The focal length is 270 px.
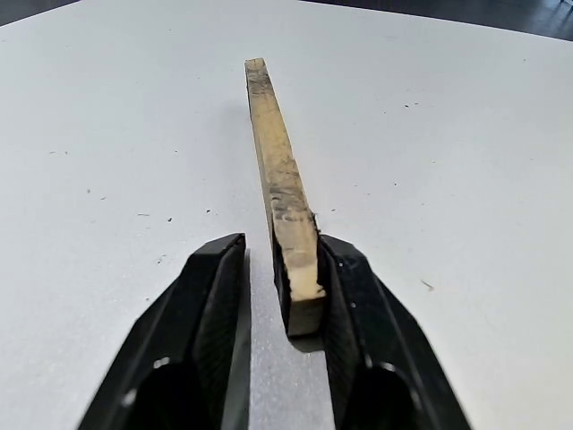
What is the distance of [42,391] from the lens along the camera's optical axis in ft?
0.250

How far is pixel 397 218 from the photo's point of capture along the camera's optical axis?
119 mm

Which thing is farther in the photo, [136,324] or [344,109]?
[344,109]

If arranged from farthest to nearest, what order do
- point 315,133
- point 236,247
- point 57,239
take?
point 315,133 > point 57,239 > point 236,247

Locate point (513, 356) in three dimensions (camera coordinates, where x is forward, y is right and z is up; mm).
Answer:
(85, 71, -40)

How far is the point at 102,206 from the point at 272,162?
0.258ft

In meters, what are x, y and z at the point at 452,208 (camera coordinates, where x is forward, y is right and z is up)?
(0.124, 0.075, 0.010)

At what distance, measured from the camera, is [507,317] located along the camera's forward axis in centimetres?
9.3

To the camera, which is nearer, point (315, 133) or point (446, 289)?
point (446, 289)

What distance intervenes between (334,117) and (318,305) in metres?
0.131

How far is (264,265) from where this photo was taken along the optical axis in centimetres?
10.3

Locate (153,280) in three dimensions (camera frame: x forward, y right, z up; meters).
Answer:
(0.098, -0.049, -0.019)

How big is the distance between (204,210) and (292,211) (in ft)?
0.162

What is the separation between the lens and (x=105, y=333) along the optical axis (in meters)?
0.087

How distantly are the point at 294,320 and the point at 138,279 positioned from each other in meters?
0.061

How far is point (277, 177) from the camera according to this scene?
0.098m

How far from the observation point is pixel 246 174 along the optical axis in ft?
0.441

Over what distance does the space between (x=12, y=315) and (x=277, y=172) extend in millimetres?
101

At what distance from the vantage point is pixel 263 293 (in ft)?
0.313

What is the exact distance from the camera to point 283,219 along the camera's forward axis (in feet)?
0.283

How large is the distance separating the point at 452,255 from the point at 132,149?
16.1cm

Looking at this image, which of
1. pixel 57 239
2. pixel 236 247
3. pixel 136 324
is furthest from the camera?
pixel 57 239

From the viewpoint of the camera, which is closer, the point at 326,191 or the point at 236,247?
the point at 236,247
